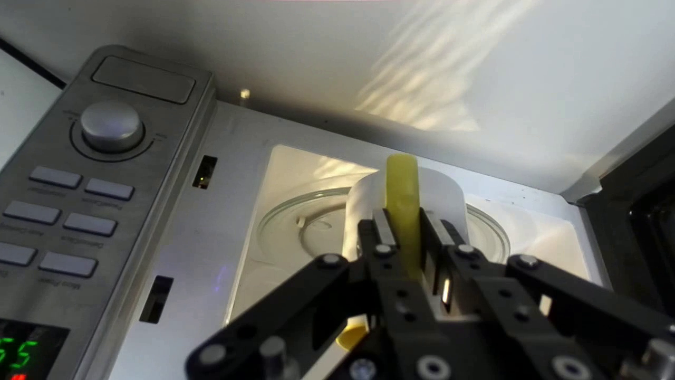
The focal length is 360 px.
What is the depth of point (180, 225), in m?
0.23
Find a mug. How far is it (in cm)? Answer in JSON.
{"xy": [443, 195], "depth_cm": 19.2}
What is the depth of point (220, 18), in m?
0.24
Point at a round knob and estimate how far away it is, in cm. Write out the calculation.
Position in the image: (112, 126)
Edge pixels: (105, 99), (118, 153)
Span in the image = √((118 − 105)² + (153 − 99)²) = 56 px
Actual span ≈ 3.3 cm
Depth = focal length × actual span ÷ span in the image = 360 × 3.3 ÷ 56 = 21.2 cm
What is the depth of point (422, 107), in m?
0.29
